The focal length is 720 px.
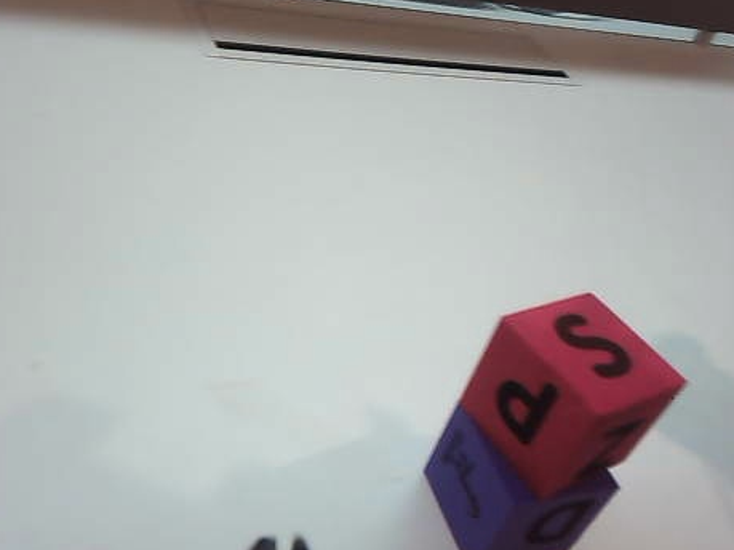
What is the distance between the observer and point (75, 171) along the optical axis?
1.469 ft

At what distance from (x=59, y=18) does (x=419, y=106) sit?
12.19 inches

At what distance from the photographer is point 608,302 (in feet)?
1.589

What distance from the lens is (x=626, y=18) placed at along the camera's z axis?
920 mm

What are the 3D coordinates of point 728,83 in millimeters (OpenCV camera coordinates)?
(448, -237, 916)

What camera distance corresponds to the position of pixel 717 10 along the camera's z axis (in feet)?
3.151

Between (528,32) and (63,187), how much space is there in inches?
24.72

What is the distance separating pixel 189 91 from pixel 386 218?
0.636 ft

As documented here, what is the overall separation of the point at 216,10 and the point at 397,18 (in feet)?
0.688

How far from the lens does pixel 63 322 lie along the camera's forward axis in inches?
13.92

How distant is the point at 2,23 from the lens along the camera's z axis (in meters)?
0.567

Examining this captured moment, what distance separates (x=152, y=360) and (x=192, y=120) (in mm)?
237

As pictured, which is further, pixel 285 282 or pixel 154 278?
pixel 285 282

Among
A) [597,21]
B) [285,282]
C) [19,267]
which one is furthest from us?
[597,21]

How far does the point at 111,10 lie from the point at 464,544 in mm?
545

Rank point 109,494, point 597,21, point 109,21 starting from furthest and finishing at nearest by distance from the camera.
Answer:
point 597,21
point 109,21
point 109,494

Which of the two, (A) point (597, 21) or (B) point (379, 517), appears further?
(A) point (597, 21)

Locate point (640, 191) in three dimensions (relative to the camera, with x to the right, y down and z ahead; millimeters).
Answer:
(232, -71, 624)

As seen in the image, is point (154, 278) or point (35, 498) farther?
point (154, 278)

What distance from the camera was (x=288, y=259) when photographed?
435 mm

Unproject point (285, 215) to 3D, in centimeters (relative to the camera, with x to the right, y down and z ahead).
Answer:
(-5.3, -3.9, 46.9)

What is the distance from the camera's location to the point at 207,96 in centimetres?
56.1

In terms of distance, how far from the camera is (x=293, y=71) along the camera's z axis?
0.635 m
